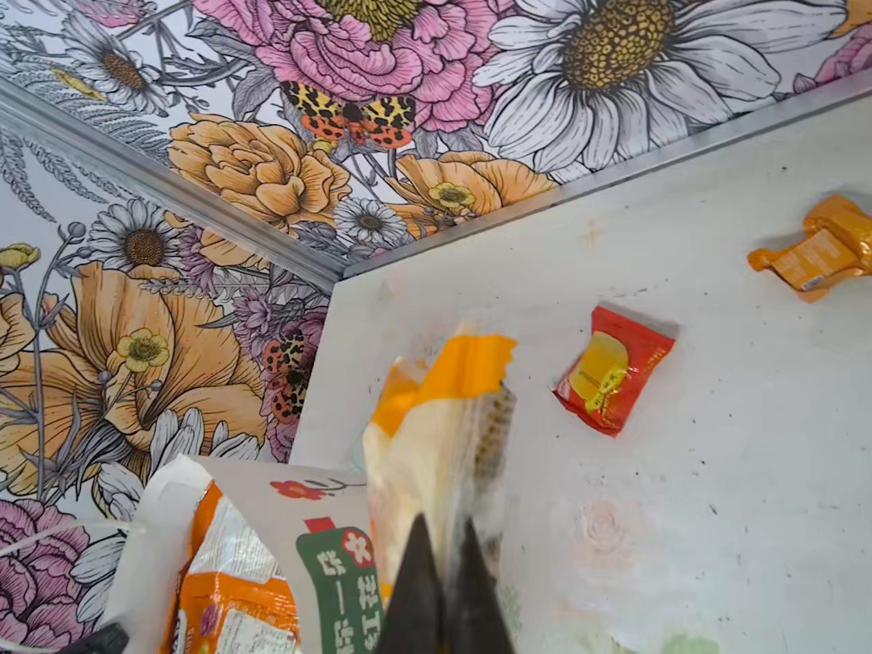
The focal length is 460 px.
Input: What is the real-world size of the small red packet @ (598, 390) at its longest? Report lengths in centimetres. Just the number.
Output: 9.5
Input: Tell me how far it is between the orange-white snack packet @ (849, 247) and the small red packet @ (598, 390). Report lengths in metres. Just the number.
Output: 0.203
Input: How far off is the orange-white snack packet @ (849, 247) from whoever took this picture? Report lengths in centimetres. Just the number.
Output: 32.6
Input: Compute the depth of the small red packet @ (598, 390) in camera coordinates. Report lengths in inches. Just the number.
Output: 15.7
